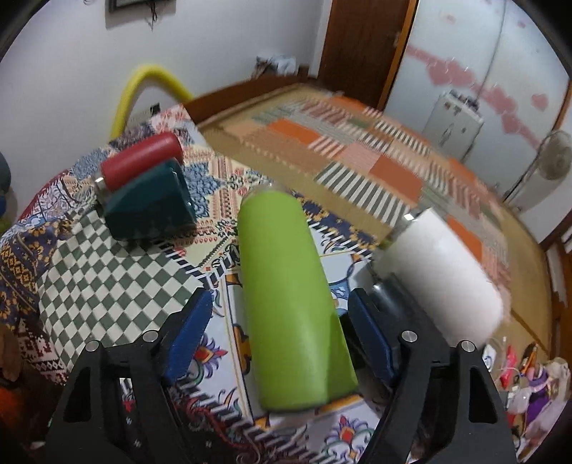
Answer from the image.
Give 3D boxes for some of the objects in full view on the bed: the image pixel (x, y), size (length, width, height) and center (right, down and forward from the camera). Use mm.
green bottle: [301, 360], [161, 54, 64], [-3, 44, 158] mm

